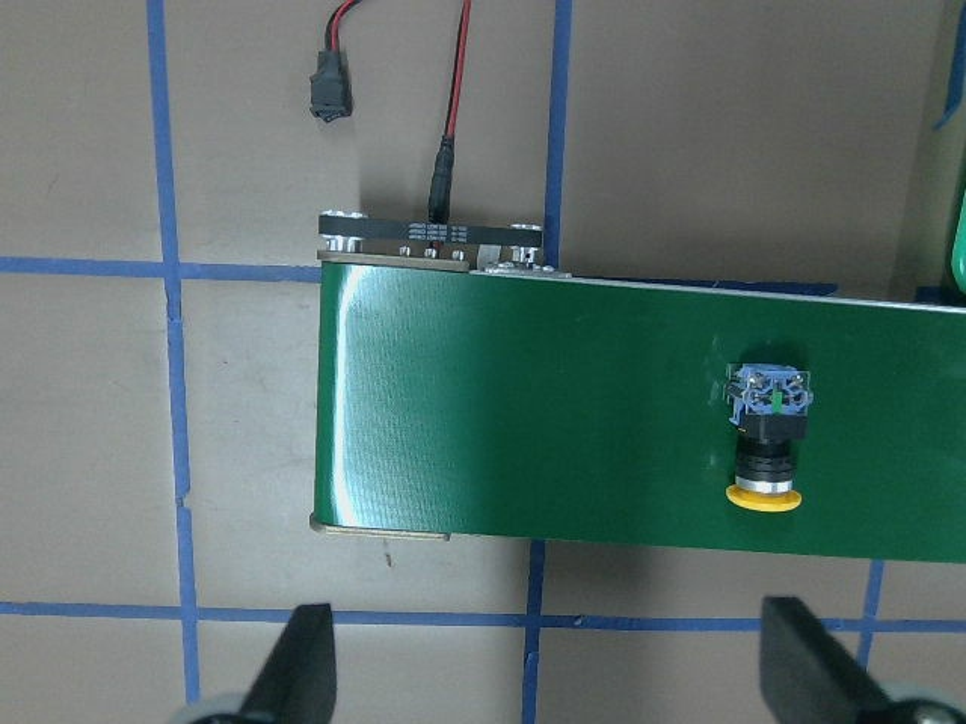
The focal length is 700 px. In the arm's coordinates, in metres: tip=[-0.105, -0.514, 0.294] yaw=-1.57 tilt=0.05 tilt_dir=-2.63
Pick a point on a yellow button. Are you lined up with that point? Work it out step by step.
Yellow button: pixel (767, 436)
Spot straight below the gripper: (501, 401)
Gap right in the image ≈ 0.143 m
Gap up in the image ≈ -0.019 m
Image right, in the arm's axes = (cos(yaw), sin(yaw)) = (cos(-1.57), sin(-1.57)) = (0.001, -1.000)
Image up, in the arm's axes = (-sin(yaw), cos(yaw)) = (1.000, 0.001)
Move = gap right · image right + gap up · image up = 0.143 · (0.001, -1.000) + (-0.019) · (1.000, 0.001) = (-0.019, -0.143) m
New position = tip + move = (-0.105, -0.514) + (-0.019, -0.143) = (-0.124, -0.657) m
Distance to move = √((-0.019)² + (-0.143)²) = 0.144 m
Lined up (within 0.02 m)? 0.144 ≥ 0.02, so no
